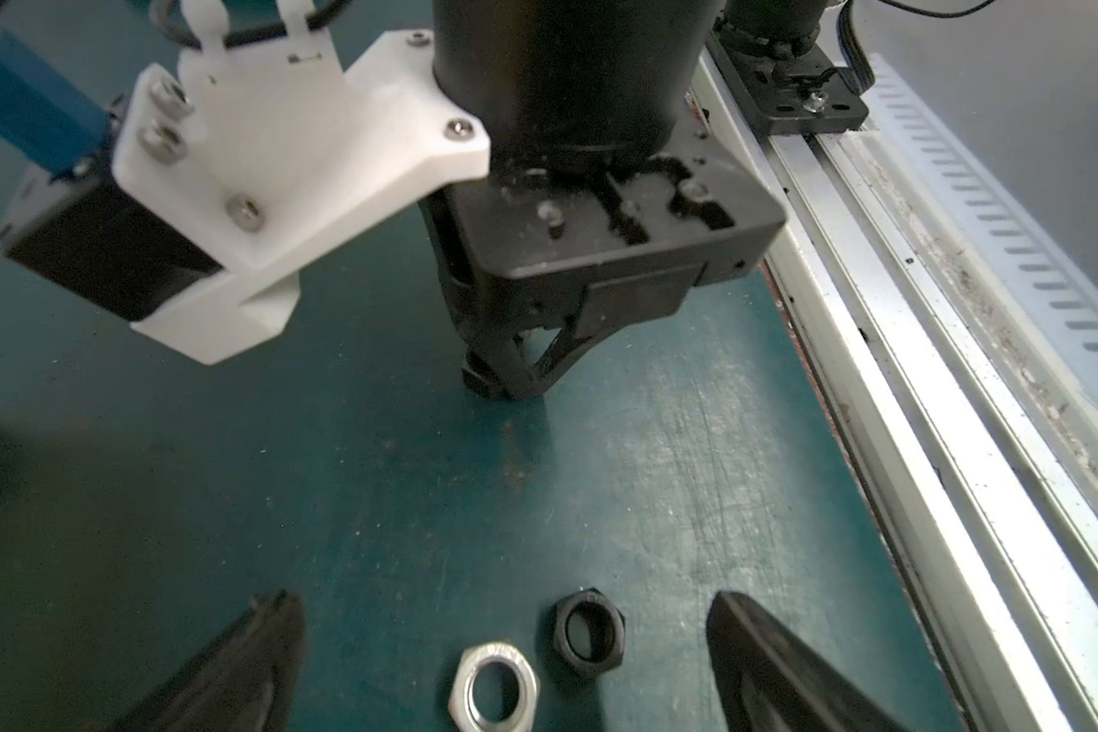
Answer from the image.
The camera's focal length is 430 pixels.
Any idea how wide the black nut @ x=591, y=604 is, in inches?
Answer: 0.9
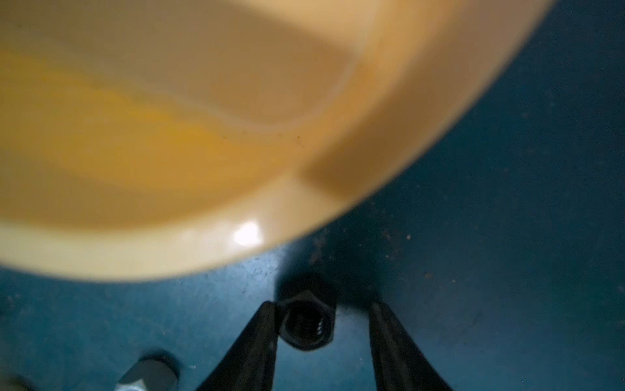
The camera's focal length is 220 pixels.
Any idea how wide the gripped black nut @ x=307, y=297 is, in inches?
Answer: 0.9
